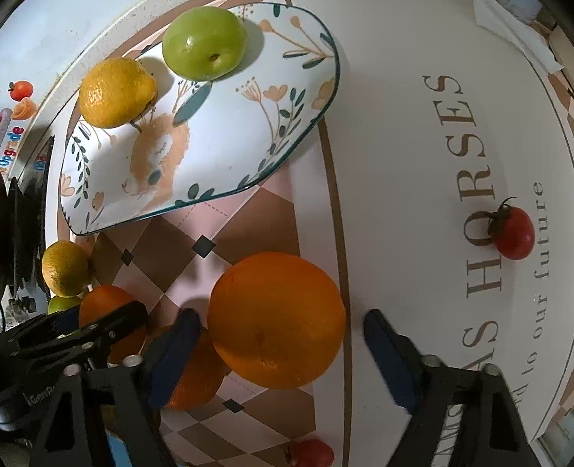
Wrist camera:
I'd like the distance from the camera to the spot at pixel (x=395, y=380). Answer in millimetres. 71 mm
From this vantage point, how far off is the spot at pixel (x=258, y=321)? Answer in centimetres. 8.5 cm
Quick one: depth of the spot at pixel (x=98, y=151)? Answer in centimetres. 17.4 cm
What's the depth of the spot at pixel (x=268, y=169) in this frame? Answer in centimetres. 10.6 cm
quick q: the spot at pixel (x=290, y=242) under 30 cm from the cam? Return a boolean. True
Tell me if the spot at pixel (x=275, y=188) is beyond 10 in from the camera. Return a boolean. False
